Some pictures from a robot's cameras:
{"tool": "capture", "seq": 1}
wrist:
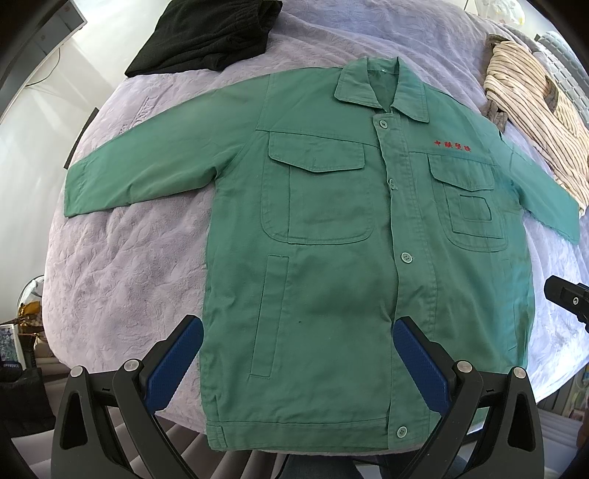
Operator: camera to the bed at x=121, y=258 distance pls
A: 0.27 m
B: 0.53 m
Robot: A
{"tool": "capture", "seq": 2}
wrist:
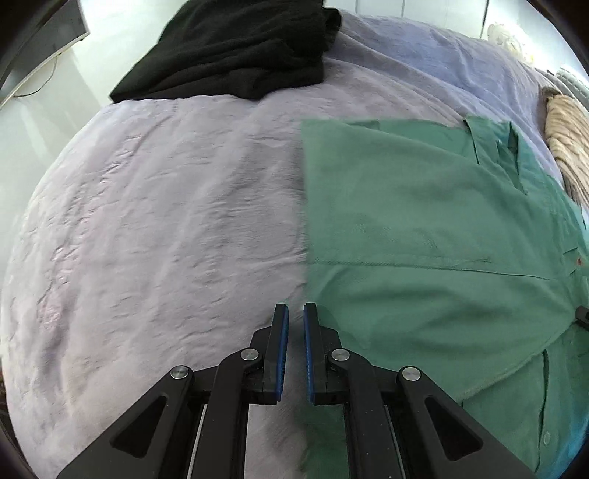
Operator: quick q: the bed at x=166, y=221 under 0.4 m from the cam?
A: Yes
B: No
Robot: A
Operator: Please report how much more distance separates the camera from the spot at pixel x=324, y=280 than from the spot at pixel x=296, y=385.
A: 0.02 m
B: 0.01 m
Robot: A
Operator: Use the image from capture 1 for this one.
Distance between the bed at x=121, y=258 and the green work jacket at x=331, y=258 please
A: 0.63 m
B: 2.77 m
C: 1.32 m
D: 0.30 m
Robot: D
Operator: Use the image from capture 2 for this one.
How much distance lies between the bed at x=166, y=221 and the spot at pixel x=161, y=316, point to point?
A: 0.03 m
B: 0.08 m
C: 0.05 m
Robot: B
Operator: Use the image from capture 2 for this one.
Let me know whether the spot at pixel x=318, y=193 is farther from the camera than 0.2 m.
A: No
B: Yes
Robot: A
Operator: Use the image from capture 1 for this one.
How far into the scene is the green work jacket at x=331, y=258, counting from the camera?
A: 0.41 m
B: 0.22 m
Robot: B
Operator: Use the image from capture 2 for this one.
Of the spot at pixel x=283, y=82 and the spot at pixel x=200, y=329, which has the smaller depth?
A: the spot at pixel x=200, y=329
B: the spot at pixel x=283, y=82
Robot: A
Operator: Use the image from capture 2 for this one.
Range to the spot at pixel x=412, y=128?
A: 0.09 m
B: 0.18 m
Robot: B
